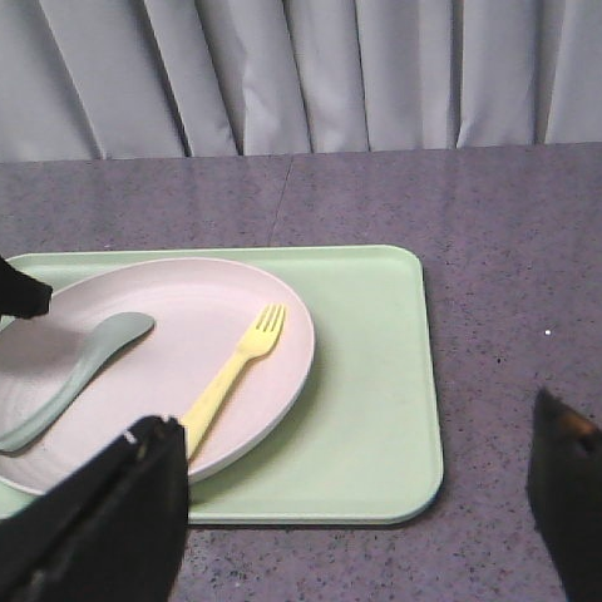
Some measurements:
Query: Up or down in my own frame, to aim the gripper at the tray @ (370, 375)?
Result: down
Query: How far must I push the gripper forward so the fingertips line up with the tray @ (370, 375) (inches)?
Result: 10.9 in
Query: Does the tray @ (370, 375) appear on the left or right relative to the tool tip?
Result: right
